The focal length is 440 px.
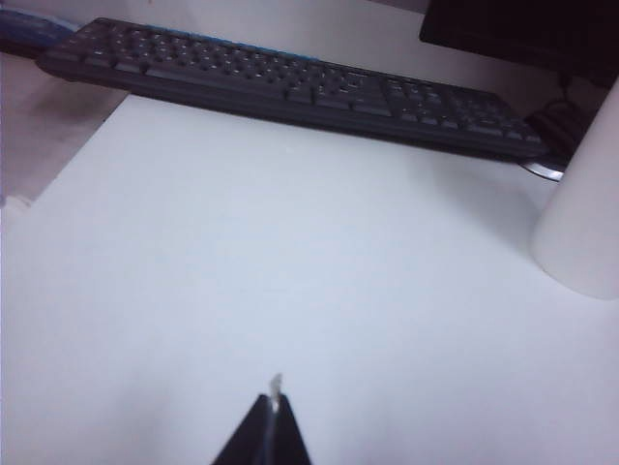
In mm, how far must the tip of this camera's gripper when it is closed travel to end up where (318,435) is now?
86

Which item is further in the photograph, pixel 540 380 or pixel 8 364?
pixel 540 380

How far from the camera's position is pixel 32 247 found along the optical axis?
210 mm

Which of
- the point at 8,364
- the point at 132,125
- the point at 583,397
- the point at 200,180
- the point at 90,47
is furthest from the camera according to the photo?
the point at 90,47

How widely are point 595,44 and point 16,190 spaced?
18.32 inches

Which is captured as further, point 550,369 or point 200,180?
point 200,180

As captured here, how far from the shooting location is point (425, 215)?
12.34 inches

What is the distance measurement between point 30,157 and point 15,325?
0.597 ft

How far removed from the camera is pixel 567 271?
28.3cm

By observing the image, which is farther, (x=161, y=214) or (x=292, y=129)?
(x=292, y=129)

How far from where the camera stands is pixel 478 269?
27.7 centimetres

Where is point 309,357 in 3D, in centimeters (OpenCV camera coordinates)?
(-0.3, 5.6, 19.7)

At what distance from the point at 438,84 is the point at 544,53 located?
10.8 centimetres

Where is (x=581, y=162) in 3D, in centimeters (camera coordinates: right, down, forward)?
(16.0, -4.3, 26.7)

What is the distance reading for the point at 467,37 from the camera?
15.09 inches

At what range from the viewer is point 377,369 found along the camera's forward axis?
0.20m

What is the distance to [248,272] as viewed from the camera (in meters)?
0.23

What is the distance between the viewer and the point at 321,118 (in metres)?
0.37

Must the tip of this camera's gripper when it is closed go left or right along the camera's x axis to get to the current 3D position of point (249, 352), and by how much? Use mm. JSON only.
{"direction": "left", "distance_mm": 21}

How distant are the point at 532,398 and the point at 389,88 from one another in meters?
0.31

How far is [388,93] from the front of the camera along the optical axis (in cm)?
41.7

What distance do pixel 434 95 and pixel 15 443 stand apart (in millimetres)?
418

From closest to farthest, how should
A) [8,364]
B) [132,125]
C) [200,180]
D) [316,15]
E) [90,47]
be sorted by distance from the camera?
[8,364] → [200,180] → [132,125] → [90,47] → [316,15]

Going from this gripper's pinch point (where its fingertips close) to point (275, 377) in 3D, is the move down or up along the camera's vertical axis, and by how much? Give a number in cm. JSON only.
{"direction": "down", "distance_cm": 2.3}

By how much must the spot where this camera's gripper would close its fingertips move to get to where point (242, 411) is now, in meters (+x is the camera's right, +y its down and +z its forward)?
(-0.020, 0.031, 0.077)

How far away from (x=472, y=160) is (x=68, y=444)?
367 mm

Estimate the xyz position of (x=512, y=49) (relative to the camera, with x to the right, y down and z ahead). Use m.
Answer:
(0.171, -0.162, 0.389)
